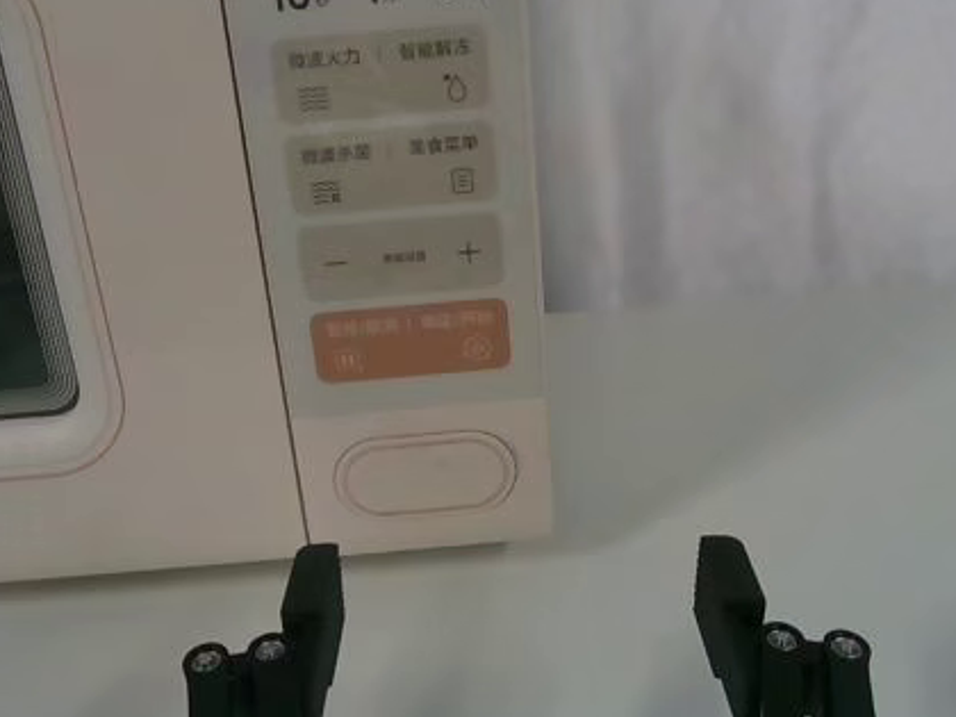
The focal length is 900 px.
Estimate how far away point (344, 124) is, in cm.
24.6
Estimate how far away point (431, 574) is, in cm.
30.2
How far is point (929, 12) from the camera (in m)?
0.543
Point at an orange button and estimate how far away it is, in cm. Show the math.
Pixel: (444, 338)
Opposite edges: (315, 349), (508, 332)
Size in pixels = √((508 − 315)² + (349 − 332)²) = 194 px
True size ≈ 5.8 cm
Depth = focal length × true size ÷ size in pixels = 900 × 5.8 ÷ 194 = 26.9 cm
